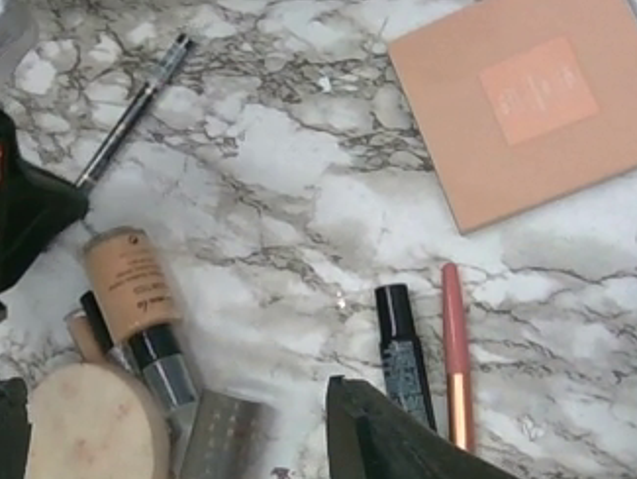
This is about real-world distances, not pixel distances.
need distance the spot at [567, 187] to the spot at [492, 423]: It's about 109 mm.
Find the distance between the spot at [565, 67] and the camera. Somewhere near 366 mm.
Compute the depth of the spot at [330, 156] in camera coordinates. Around 394 mm.
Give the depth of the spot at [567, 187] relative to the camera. Depth: 356 mm.
